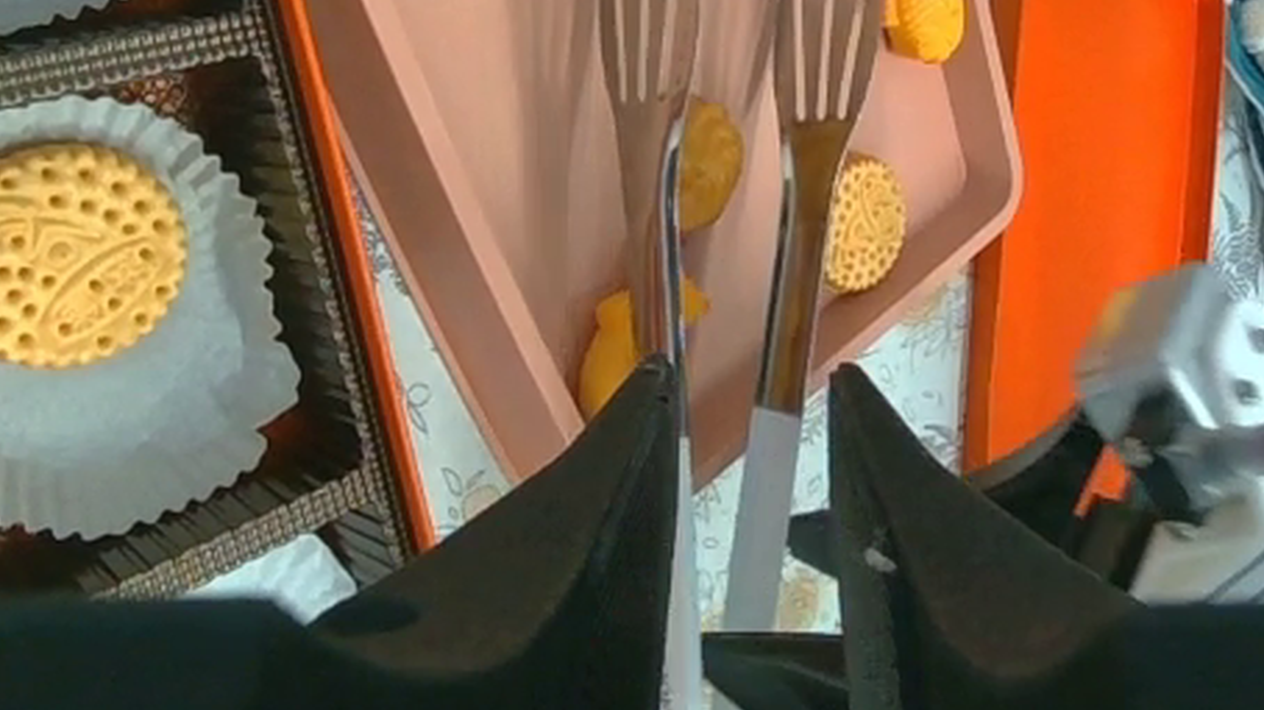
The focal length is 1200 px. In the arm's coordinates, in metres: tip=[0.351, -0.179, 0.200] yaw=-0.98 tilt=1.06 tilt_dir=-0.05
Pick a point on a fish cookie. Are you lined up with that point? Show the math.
Fish cookie: at (59, 229)
Spot straight below the gripper: (196, 256)
Gap right in the image ≈ -0.027 m
Gap up in the image ≈ 0.008 m
Image right, in the arm's axes = (cos(yaw), sin(yaw)) = (cos(-0.98), sin(-0.98)) = (0.557, -0.830)
Image up, in the arm's axes = (-sin(yaw), cos(yaw)) = (0.830, 0.557)
Move = gap right × image right + gap up × image up = -0.027 × (0.557, -0.830) + 0.008 × (0.830, 0.557) = (-0.008, 0.027) m
Goal = tip + move = (0.351, -0.179) + (-0.008, 0.027) = (0.343, -0.152) m
Length of the move = √((-0.008)² + 0.027²) = 0.028 m
Lined up (within 0.02 m)? 0.028 ≥ 0.02, so no
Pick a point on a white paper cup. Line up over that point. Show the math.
White paper cup: at (59, 449)
Spot straight below the gripper: (196, 256)
Gap right in the image ≈ -0.028 m
Gap up in the image ≈ -0.040 m
Image right, in the arm's axes = (cos(yaw), sin(yaw)) = (cos(-0.98), sin(-0.98)) = (0.557, -0.830)
Image up, in the arm's axes = (-sin(yaw), cos(yaw)) = (0.830, 0.557)
Move = gap right × image right + gap up × image up = -0.028 × (0.557, -0.830) + (-0.040) × (0.830, 0.557) = (-0.049, 0.001) m
Goal = tip + move = (0.351, -0.179) + (-0.049, 0.001) = (0.302, -0.178) m
Length of the move = √((-0.049)² + 0.001²) = 0.049 m
Lined up already (within 0.02 m)? 0.049 ≥ 0.02, so no
